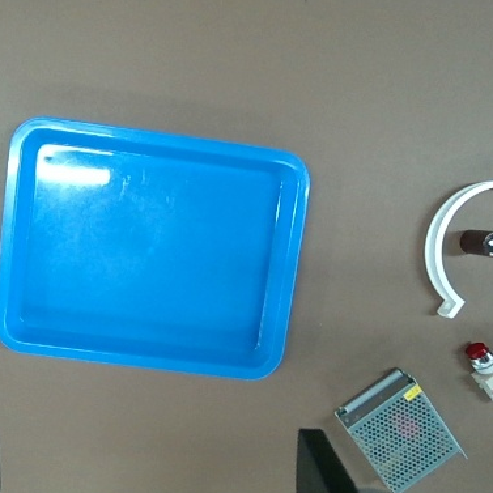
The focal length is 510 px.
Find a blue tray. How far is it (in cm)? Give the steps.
Location: (151, 245)
Edge pixels: (1, 231), (295, 267)
Size in pixels = √((295 − 1)² + (267 − 231)²) = 296 px
Real size ≈ 33.4 cm
Depth = focal length × real size / size in pixels = 510 × 33.4 / 296 = 57.5 cm
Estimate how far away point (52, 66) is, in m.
0.57
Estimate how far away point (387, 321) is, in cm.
62.3
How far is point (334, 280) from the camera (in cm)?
61.3
